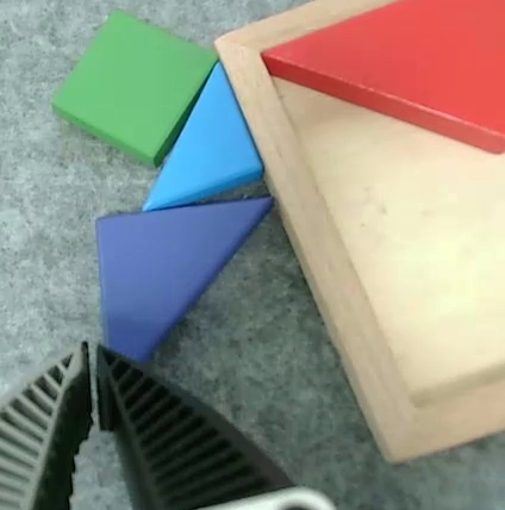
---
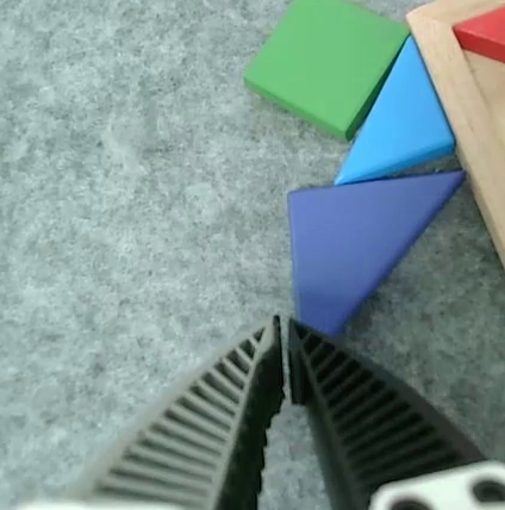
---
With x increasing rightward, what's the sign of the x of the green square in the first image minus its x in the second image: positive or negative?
negative

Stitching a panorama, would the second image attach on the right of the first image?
no

